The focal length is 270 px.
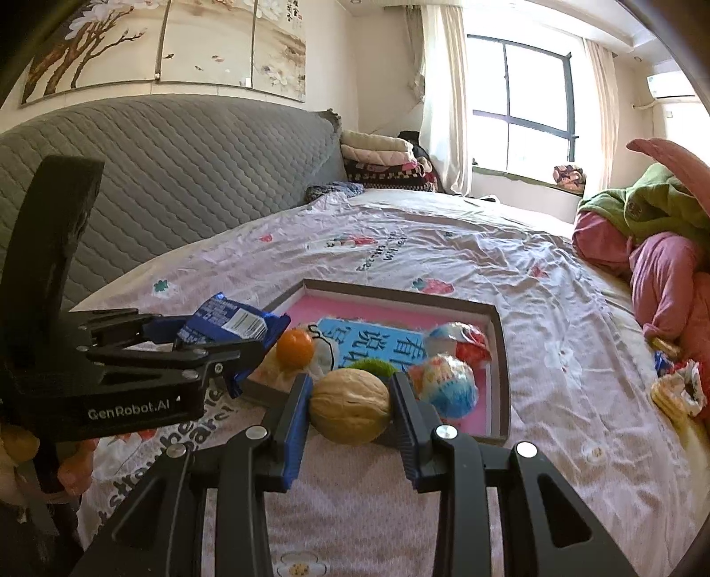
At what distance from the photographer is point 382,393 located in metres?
0.10

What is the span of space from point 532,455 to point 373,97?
121.37 inches

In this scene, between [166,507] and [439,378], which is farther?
[439,378]

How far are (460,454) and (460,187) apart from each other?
267.0 centimetres

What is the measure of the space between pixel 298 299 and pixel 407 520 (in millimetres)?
352

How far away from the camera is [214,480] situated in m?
0.06

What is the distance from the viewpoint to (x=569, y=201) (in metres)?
1.97

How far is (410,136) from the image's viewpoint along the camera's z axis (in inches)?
87.91

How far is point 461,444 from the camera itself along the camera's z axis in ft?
0.22

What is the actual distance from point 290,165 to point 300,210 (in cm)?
43.8

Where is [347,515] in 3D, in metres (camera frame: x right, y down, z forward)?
(-0.004, 0.144, 0.152)

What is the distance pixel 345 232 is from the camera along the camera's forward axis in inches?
28.43

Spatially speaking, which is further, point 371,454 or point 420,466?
point 371,454

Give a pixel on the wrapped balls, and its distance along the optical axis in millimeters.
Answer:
(448, 386), 201 millimeters

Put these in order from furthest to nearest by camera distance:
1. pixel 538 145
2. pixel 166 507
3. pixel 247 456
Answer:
pixel 538 145
pixel 247 456
pixel 166 507

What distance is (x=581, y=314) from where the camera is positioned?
1.178 ft

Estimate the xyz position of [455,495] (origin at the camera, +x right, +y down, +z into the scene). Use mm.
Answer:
(24, 43, 49)

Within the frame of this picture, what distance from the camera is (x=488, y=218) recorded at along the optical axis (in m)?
1.01

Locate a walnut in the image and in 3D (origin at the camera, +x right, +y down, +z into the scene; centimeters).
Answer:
(350, 406), at (-0.1, 3.5, 9.6)
